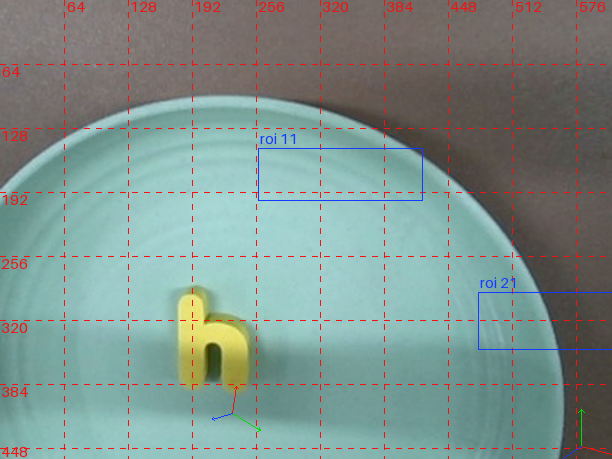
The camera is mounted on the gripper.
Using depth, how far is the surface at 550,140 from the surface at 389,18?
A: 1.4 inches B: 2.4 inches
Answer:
B
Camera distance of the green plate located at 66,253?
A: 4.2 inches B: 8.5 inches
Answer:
B
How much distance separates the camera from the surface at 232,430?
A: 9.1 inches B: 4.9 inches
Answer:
A
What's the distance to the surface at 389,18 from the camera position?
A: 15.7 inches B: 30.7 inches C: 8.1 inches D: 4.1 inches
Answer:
C
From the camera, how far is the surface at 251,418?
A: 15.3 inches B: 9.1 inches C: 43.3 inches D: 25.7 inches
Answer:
B
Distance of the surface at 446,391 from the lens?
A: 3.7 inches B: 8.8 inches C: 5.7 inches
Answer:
B
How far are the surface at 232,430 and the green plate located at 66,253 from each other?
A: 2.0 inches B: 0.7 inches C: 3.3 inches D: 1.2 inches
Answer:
C
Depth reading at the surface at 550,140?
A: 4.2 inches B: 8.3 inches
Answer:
B
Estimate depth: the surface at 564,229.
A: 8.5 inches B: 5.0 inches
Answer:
A
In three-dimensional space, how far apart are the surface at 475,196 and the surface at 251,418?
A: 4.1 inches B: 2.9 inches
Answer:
A
